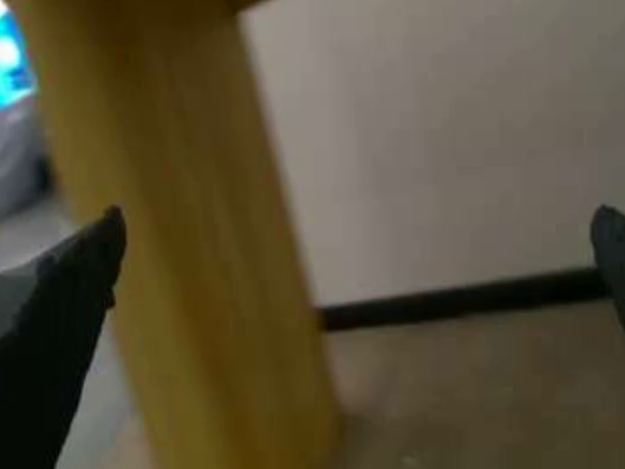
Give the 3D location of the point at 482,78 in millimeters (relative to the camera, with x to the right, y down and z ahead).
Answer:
(281, -193, 946)

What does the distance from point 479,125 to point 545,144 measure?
0.356 ft

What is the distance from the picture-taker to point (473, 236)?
3.383 feet

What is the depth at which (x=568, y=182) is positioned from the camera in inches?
36.52

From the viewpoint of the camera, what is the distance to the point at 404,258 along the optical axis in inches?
43.64

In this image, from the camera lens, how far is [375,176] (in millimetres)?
1090

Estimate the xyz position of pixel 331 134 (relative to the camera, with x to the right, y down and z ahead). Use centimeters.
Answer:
(3.6, -14.5, 110.8)

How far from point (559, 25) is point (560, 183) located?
0.190 m

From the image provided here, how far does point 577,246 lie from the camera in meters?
0.950

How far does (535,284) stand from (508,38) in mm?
322

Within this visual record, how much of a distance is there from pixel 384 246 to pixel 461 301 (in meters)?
0.165

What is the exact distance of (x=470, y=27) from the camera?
36.70 inches

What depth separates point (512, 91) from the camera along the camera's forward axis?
93.1 centimetres

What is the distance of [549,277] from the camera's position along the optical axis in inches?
38.76

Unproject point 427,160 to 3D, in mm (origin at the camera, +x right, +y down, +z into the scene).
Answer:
(205, -100, 1031)

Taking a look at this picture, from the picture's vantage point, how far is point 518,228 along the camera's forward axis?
0.989 metres
